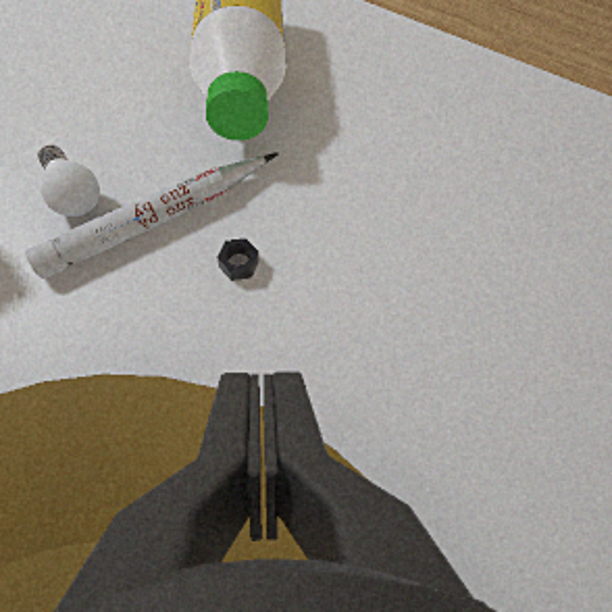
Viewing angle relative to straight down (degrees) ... 27°
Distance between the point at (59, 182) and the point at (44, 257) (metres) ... 0.034 meters
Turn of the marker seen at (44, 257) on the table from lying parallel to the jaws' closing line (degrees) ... 30°
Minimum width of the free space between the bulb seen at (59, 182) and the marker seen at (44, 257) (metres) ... 0.008 meters
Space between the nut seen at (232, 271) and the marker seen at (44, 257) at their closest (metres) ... 0.026 meters
